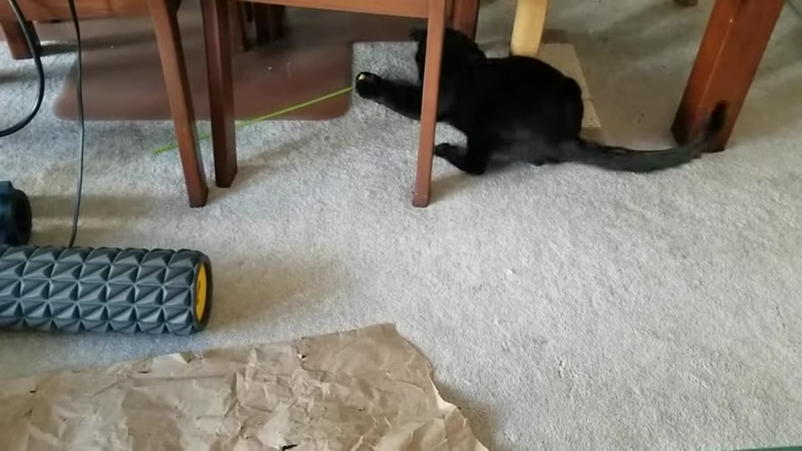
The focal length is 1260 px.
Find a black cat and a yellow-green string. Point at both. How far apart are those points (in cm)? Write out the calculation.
Black cat: pixel (516, 113), depth: about 202.6 cm
Yellow-green string: pixel (265, 116), depth: about 217.7 cm
Offset in the image plane: about 42.1 cm
Depth offset = 217.7 - 202.6 = 15.1 cm
Distance = sqrt(offset in the image plane^2 + depth offset^2) = sqrt(42.1^2 + 15.1^2) = 44.7 cm
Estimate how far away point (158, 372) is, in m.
1.787
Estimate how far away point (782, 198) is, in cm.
207.2
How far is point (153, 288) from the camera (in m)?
1.776
